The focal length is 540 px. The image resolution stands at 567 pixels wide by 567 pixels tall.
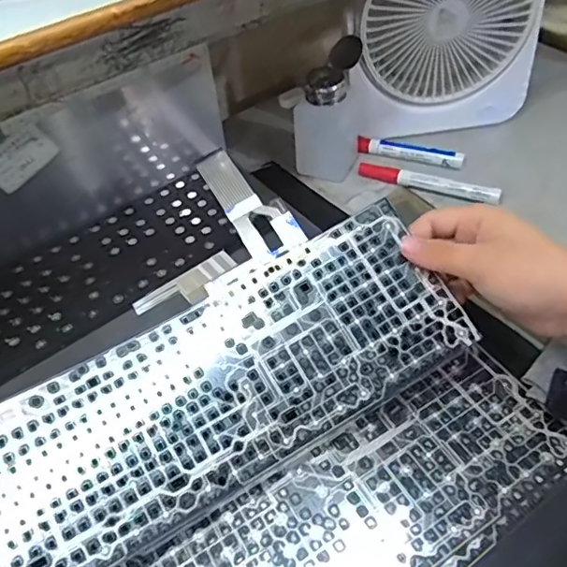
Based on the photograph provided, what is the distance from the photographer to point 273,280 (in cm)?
38.6

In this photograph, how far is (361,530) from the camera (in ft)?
1.085

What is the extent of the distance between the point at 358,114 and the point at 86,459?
1.403 ft

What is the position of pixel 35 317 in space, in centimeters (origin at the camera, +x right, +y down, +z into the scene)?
(-21.5, 3.0, 46.9)

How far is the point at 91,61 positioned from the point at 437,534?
1.100 feet

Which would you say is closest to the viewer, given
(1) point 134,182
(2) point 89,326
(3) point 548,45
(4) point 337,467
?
(4) point 337,467

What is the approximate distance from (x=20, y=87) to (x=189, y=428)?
220 millimetres

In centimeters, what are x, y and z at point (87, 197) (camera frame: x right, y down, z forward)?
(-20.8, -9.1, 57.4)

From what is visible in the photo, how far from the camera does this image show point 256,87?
723 mm

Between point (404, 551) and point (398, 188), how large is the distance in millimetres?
346

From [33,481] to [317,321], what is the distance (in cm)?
20.4

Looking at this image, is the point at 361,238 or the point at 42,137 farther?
the point at 42,137

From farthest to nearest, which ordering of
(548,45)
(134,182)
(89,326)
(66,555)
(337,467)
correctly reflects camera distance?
(548,45), (134,182), (89,326), (337,467), (66,555)

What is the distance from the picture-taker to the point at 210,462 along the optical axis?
0.342 m

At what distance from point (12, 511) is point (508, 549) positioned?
290 mm

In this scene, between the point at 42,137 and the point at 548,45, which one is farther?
the point at 548,45

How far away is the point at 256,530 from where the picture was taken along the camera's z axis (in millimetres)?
337

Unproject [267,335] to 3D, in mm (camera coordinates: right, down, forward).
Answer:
(-11, 36, 376)

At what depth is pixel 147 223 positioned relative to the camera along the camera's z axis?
1.773 ft

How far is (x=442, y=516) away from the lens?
33.3 centimetres

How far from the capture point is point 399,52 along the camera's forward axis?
0.544 m

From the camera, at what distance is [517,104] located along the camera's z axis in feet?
1.946
